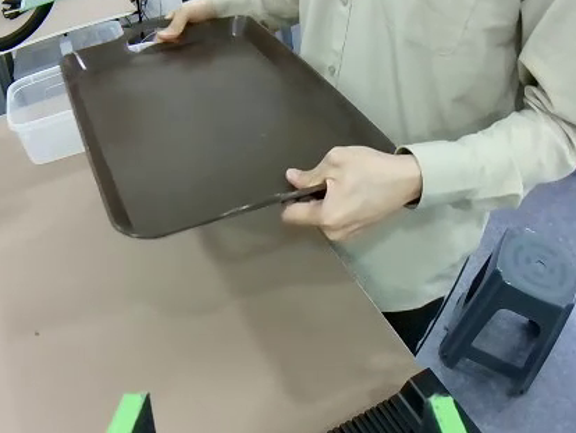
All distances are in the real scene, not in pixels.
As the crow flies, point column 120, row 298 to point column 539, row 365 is 126 centimetres.
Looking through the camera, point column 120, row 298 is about 61 centimetres away.
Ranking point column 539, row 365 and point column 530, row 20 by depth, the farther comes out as point column 539, row 365.
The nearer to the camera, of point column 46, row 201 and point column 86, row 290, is point column 86, row 290.
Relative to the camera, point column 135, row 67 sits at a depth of 69 centimetres.
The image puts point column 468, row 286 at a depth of 176 centimetres.
